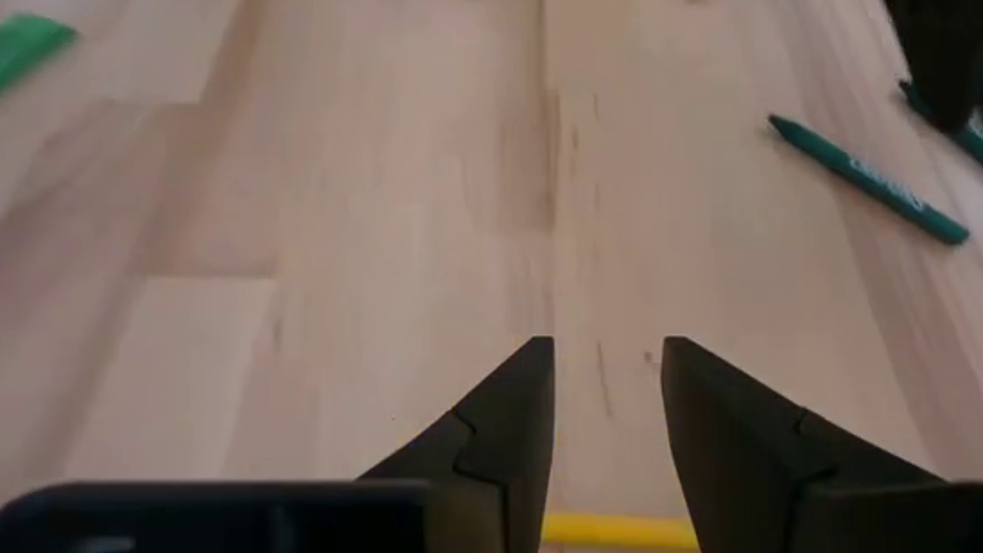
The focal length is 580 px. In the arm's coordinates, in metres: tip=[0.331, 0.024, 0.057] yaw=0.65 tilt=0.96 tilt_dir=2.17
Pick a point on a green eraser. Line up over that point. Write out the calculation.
Green eraser: pixel (31, 38)
Where the gripper would land: (582, 462)
Error right in the picture ~ -0.224 m
Error up in the picture ~ 0.159 m
Picture right, in the arm's axes = (cos(yaw), sin(yaw)) = (cos(0.65), sin(0.65)) = (0.796, 0.605)
Picture up, in the arm's axes = (-sin(yaw), cos(yaw)) = (-0.605, 0.796)
Move = error right * picture right + error up * picture up = -0.224 * (0.796, 0.605) + 0.159 * (-0.605, 0.796) = (-0.274, -0.009) m
Goal = tip + move = (0.331, 0.024) + (-0.274, -0.009) = (0.057, 0.015) m
Length of the move = sqrt((-0.274)**2 + (-0.009)**2) = 0.274 m
Lined up to begin with (within 0.02 m)? 0.274 >= 0.02, so no
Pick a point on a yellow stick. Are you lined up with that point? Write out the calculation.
Yellow stick: pixel (585, 530)
Where the gripper would land: (582, 462)
Error right in the picture ~ 0.000 m
Error up in the picture ~ -0.019 m
Picture right, in the arm's axes = (cos(yaw), sin(yaw)) = (cos(0.65), sin(0.65)) = (0.796, 0.605)
Picture up, in the arm's axes = (-sin(yaw), cos(yaw)) = (-0.605, 0.796)
Move = error right * picture right + error up * picture up = 0.000 * (0.796, 0.605) + (-0.019) * (-0.605, 0.796) = (0.011, -0.015) m
Goal = tip + move = (0.331, 0.024) + (0.011, -0.015) = (0.342, 0.009) m
Length of the move = sqrt(0.011**2 + (-0.015)**2) = 0.019 m
Lined up (within 0.02 m)? 0.019 < 0.02, so yes
